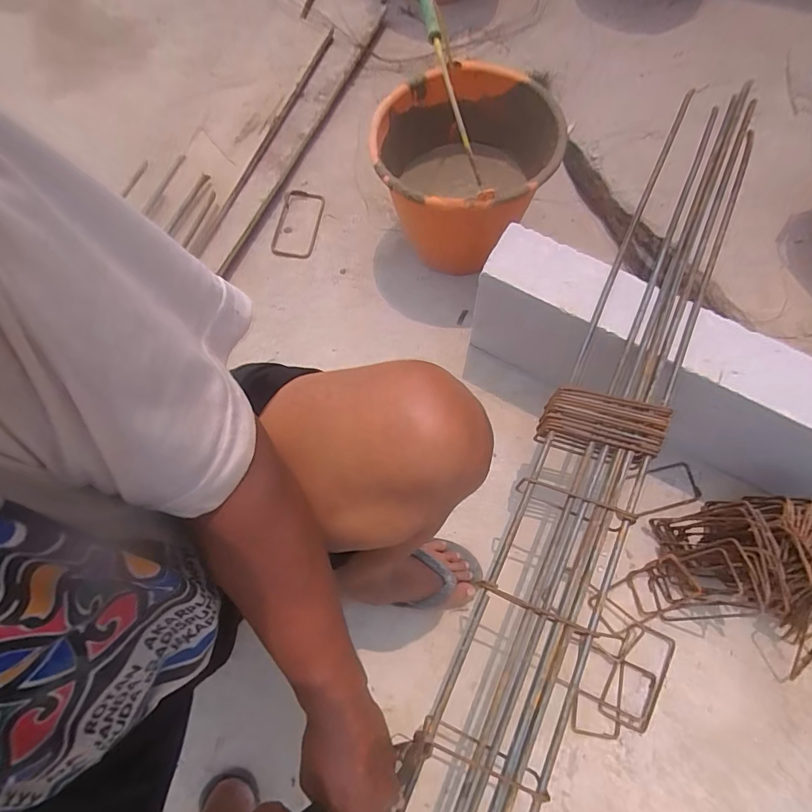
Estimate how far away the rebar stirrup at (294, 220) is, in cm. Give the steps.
Edge pixels: (307, 192), (289, 259)
Physical size ≈ 14.7 cm
Apparent size = sqrt((307 - 289)^2 + (259 - 192)^2) = 69 px
Focal length ≈ 450 px
Distance = focal length * physical size / apparent size = 450 * 14.7 / 69 = 95.9 cm
